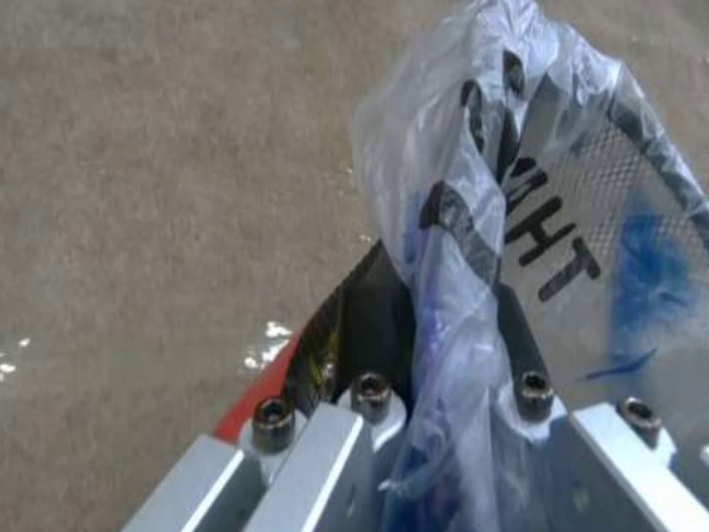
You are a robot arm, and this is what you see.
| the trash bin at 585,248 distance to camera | 0.19 m |
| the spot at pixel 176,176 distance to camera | 0.56 m |
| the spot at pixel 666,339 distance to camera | 0.19 m |
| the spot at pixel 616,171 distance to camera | 0.18 m |
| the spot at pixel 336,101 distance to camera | 0.70 m |
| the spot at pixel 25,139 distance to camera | 0.52 m |
